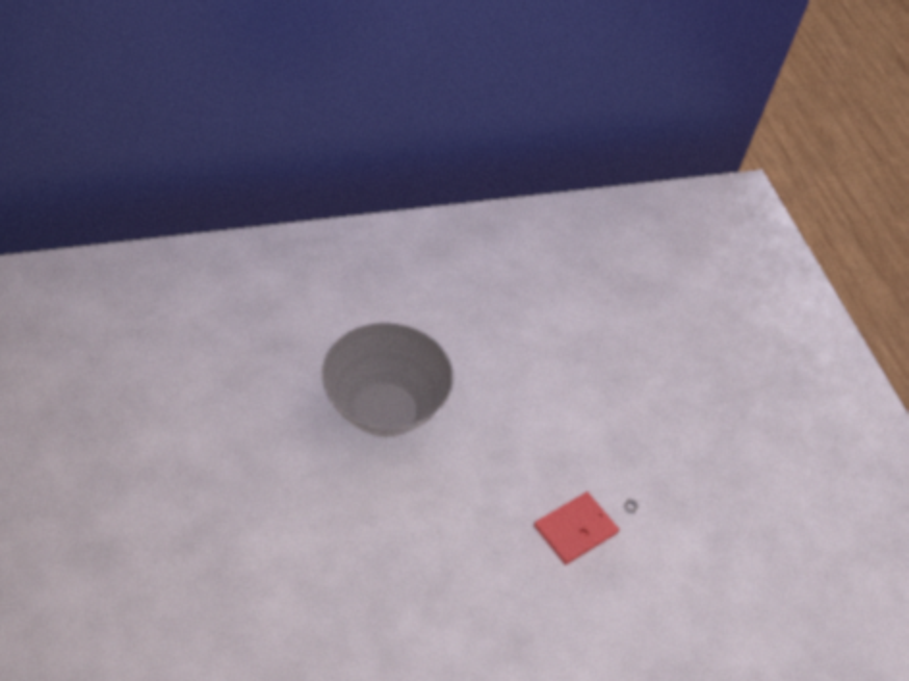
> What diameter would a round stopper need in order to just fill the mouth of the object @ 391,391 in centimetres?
12.7 centimetres
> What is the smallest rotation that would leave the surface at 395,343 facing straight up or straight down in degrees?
65°
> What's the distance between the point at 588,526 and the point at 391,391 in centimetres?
24.6 centimetres
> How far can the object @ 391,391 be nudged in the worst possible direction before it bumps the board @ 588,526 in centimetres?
14.0 centimetres
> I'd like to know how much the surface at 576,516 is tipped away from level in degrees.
0°
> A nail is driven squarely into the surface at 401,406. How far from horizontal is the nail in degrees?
90°
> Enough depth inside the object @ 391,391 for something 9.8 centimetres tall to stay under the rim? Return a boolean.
False
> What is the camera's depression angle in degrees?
51°
